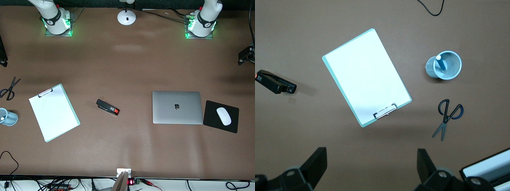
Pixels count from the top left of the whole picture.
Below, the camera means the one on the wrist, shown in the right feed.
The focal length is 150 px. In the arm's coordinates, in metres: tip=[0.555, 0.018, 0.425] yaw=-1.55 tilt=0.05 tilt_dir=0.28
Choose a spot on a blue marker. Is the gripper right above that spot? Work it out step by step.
Blue marker: at (439, 63)
Spot straight below the gripper: (381, 104)
Offset right in the image ≈ 0.189 m
Offset up in the image ≈ 0.138 m
Image right, in the arm's axes = (cos(yaw), sin(yaw)) = (cos(-1.55), sin(-1.55)) = (0.021, -1.000)
Image up, in the arm's axes = (-sin(yaw), cos(yaw)) = (1.000, 0.021)
Move = offset right × image right + offset up × image up = 0.189 × (0.021, -1.000) + 0.138 × (1.000, 0.021) = (0.142, -0.186) m
Goal = tip + move = (0.555, 0.018) + (0.142, -0.186) = (0.697, -0.168) m
Length of the move = √(0.142² + (-0.186)²) = 0.234 m
Lined up (within 0.02 m)? 0.234 ≥ 0.02, so no
